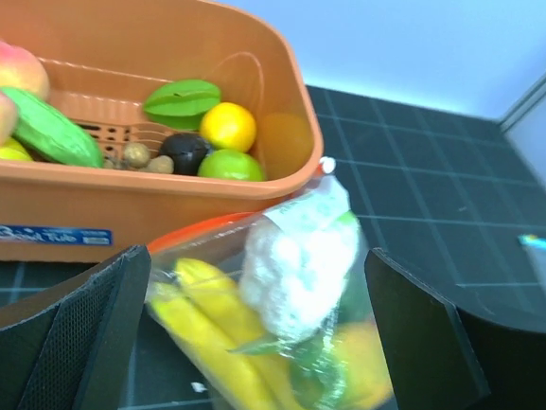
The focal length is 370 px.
When the white cauliflower at x=300, y=259 and the spot at x=96, y=298 are compared by distance to the camera, the closer is the spot at x=96, y=298.
Looking at the spot at x=391, y=269 and the yellow banana at x=210, y=337, the one further back is the yellow banana at x=210, y=337.
Measured from the camera, the spot at x=86, y=183 is 230 millimetres away.
The camera sees the spot at x=437, y=388 at a depth of 90 millimetres.
